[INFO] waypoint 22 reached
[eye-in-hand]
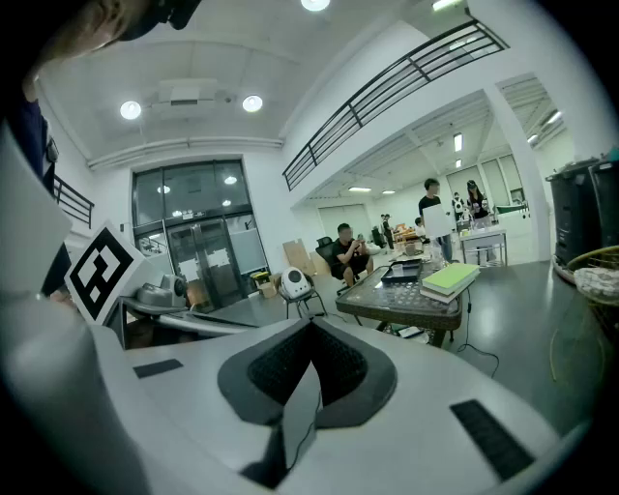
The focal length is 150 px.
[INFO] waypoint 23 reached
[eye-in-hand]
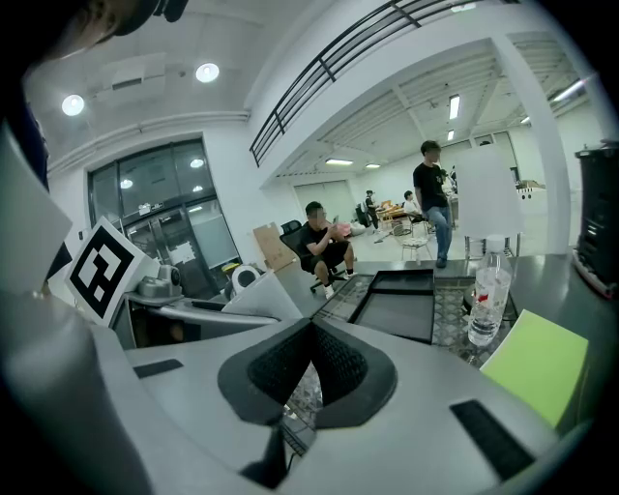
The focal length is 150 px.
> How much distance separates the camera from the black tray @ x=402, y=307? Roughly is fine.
about 37 cm
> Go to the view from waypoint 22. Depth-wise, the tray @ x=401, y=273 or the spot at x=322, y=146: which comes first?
the tray @ x=401, y=273
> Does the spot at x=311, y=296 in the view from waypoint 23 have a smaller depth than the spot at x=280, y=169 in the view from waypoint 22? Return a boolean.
true
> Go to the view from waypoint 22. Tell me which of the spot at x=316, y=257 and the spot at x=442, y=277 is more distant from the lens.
the spot at x=316, y=257
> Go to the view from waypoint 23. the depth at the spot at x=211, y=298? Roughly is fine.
about 316 cm
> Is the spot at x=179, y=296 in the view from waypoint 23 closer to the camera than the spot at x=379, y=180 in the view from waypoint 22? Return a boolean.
true
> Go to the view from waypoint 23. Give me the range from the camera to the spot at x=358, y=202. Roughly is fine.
about 633 cm
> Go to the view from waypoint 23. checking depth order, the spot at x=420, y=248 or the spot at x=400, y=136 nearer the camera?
the spot at x=420, y=248
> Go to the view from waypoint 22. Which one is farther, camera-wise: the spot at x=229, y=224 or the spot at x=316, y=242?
the spot at x=316, y=242
